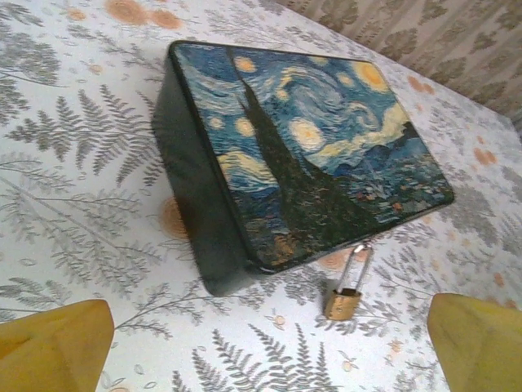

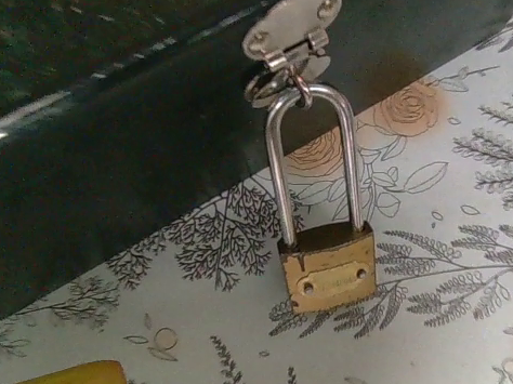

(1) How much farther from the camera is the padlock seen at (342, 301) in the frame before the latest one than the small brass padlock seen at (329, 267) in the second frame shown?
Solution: 14.1 cm.
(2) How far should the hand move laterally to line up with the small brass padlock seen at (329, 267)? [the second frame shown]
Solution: Right: 0.3 cm.
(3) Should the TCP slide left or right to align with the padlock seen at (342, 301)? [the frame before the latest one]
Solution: Right.
